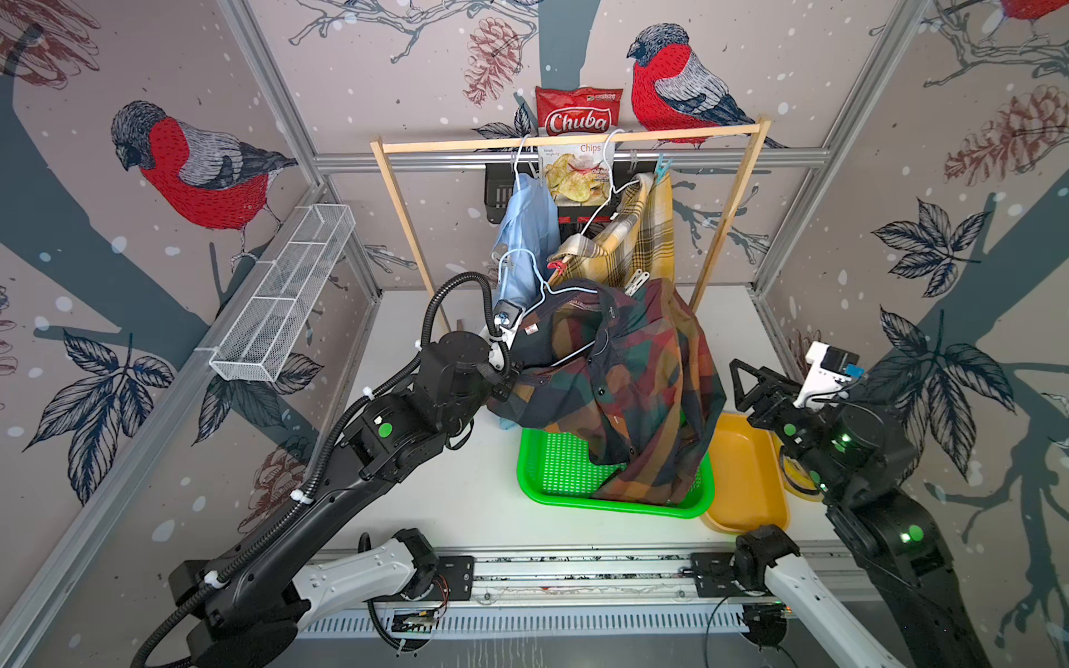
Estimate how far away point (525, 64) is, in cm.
83.3
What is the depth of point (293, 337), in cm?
72.8
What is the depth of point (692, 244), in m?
1.196
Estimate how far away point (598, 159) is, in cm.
86.5
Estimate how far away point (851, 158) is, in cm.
92.4
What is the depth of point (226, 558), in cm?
39.1
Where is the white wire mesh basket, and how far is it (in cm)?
(259, 344), 71.2 cm
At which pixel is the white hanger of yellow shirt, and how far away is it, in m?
(632, 183), 0.732 m
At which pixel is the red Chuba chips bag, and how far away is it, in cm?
(575, 175), 87.6 cm
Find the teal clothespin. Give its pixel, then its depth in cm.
(662, 168), 79.0 cm
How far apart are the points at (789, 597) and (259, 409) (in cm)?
97.9
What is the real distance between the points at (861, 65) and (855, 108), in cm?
7.7
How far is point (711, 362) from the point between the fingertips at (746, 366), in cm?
13.8
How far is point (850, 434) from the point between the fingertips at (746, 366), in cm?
20.9
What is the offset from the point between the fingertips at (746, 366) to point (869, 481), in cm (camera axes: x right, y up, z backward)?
3.3, -10.2, 19.9
